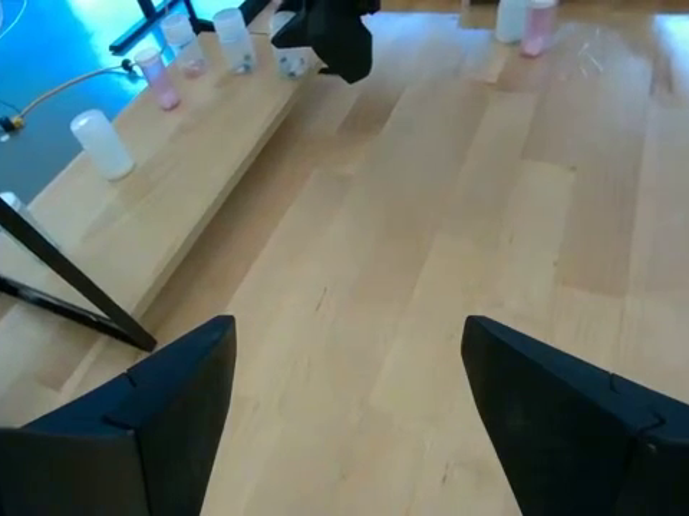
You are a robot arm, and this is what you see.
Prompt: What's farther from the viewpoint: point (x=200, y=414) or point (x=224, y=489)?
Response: point (x=224, y=489)

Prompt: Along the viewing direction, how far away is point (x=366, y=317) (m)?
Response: 0.363

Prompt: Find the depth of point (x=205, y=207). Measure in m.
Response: 0.401

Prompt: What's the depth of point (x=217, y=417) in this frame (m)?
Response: 0.091

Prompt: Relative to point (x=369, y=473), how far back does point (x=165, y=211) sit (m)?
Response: 0.112

